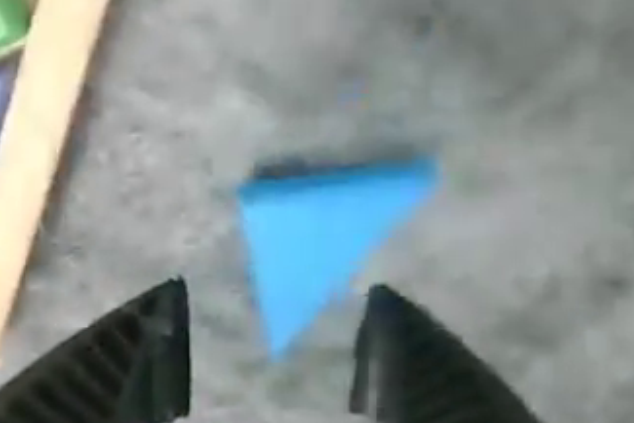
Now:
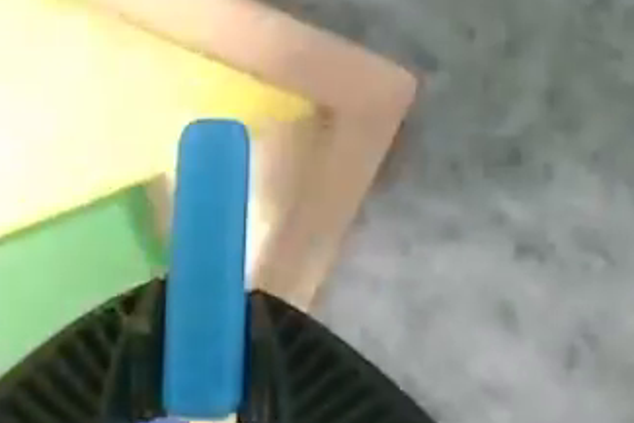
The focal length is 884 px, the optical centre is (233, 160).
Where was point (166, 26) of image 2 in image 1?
out of view
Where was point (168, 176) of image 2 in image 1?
out of view
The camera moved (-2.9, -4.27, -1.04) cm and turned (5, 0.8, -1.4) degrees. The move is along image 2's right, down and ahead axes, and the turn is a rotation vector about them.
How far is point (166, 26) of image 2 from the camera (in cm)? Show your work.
In image 1: out of view, so can't triangulate
Depth ≈ 12.9 cm
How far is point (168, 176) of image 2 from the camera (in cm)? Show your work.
In image 1: out of view, so can't triangulate
Depth ≈ 14.0 cm
